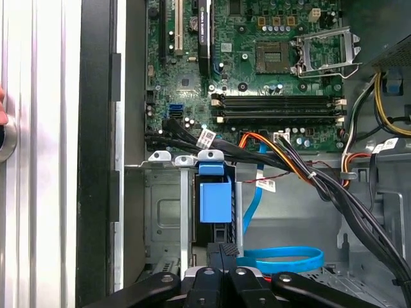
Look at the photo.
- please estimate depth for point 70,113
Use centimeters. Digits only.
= 33.5
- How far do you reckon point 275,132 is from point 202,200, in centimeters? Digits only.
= 17.1
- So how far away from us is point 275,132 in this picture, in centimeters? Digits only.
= 30.4
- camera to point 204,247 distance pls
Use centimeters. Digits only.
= 17.3
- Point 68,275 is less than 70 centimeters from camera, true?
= yes
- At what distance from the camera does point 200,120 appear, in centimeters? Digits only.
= 31.3
